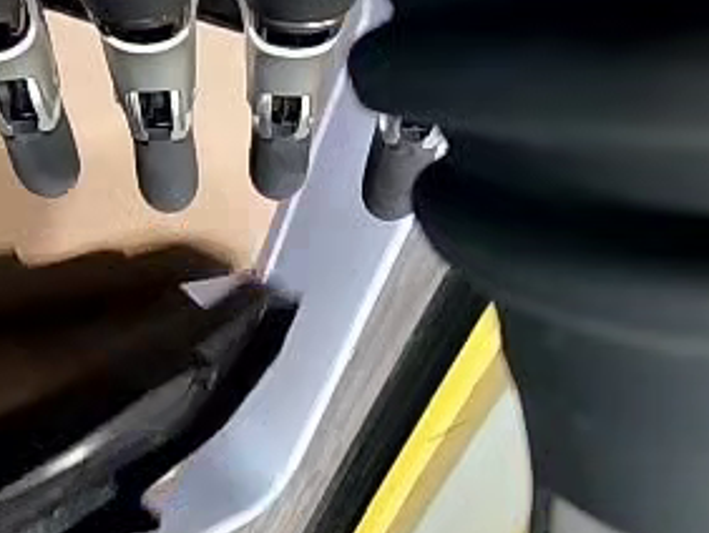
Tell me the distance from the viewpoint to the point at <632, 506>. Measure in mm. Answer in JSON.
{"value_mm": 66}
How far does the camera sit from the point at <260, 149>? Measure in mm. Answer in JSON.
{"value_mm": 180}
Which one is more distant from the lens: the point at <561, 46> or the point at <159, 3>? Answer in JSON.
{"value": "point at <159, 3>"}
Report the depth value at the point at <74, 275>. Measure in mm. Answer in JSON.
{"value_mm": 382}
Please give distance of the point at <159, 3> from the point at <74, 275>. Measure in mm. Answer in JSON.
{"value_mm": 281}
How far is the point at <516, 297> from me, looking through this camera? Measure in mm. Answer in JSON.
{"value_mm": 64}
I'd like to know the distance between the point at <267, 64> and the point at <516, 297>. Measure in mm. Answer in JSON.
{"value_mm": 100}
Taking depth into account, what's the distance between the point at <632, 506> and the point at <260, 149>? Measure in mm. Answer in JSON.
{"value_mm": 130}
